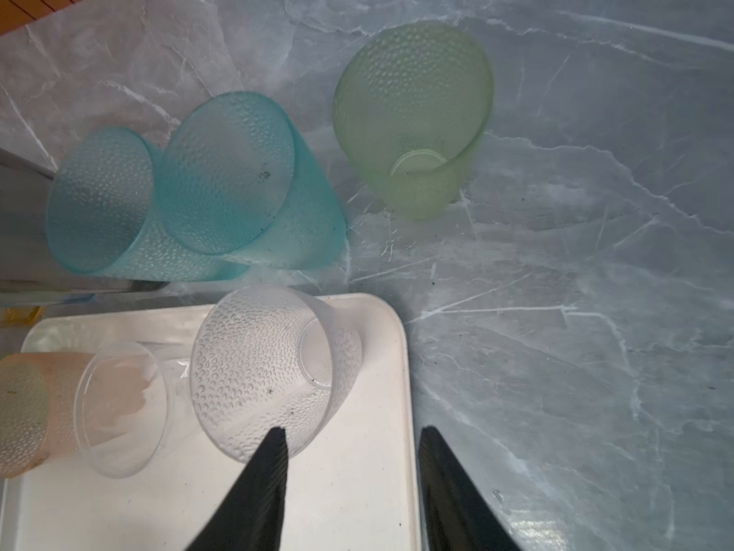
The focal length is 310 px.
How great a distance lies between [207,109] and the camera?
0.155 metres

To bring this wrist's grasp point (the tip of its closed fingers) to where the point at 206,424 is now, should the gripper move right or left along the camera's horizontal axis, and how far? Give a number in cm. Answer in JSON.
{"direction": "left", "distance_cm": 7.2}

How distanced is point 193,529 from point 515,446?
0.253 m

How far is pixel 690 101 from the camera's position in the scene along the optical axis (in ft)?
0.680

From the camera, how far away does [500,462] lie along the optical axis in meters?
0.207

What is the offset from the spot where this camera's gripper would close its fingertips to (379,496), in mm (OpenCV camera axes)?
(12, 95, 122)

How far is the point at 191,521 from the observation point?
0.814 feet

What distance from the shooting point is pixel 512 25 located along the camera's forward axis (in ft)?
0.794

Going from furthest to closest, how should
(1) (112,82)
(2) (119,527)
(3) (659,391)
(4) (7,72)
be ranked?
(4) (7,72)
(1) (112,82)
(2) (119,527)
(3) (659,391)

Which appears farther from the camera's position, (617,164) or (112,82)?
(112,82)

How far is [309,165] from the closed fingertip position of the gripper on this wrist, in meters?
0.118

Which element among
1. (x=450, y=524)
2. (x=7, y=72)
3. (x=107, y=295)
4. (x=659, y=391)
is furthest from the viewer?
(x=7, y=72)

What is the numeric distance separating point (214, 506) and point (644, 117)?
0.412 meters

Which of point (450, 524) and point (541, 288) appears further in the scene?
point (541, 288)

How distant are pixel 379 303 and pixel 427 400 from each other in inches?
2.83

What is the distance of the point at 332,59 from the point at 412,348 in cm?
24.8

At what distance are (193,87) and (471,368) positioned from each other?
14.30 inches

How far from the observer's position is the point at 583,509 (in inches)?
7.64

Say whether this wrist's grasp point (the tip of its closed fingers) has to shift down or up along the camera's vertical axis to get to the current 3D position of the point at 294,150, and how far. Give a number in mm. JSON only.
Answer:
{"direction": "up", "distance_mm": 102}

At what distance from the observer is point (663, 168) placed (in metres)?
0.206

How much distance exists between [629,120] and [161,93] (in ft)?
1.389

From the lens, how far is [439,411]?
0.218 metres

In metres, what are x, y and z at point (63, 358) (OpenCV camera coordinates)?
(-0.218, 0.056, 0.217)

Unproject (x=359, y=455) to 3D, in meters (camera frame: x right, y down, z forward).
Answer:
(-0.005, 0.120, 0.224)

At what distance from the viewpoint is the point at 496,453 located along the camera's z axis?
0.208 m

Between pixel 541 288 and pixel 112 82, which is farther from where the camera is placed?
pixel 112 82

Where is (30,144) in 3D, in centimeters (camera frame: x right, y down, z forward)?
(-41.1, -15.0, 36.0)
